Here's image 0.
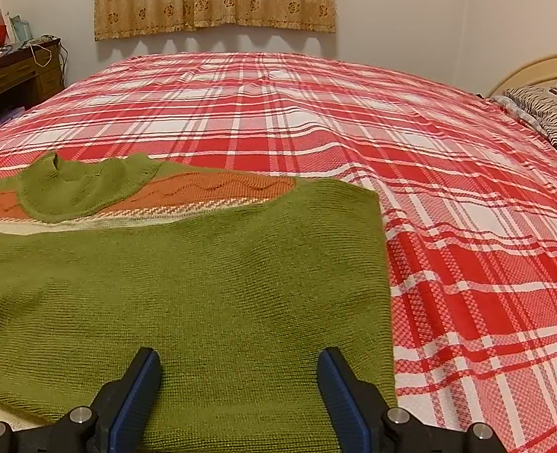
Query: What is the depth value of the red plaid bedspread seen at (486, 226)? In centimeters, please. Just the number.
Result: 23.2
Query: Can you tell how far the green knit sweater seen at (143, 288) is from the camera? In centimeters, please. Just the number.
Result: 13.3
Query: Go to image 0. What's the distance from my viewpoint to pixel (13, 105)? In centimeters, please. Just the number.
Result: 132.5
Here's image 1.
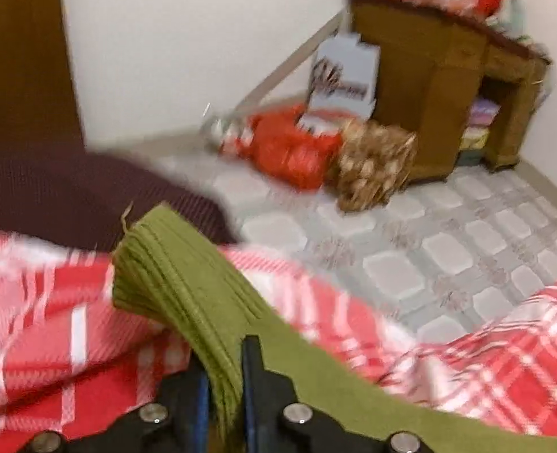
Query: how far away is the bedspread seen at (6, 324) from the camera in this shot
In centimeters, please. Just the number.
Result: 13.7
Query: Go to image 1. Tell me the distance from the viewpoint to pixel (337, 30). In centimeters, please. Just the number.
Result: 142.6
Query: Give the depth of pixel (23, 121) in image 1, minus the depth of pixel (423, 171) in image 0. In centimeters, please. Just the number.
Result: 76.0
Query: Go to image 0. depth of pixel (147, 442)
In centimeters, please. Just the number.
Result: 7.7
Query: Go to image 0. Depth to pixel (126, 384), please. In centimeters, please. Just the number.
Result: 7.7
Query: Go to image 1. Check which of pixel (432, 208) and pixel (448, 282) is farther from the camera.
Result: pixel (432, 208)
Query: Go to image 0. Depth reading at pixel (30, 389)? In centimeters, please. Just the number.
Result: 8.1
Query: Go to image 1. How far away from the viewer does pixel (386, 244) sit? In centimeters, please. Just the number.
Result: 120.5
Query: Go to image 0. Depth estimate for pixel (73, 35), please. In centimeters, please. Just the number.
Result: 151.6
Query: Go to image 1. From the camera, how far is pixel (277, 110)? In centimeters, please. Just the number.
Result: 153.6
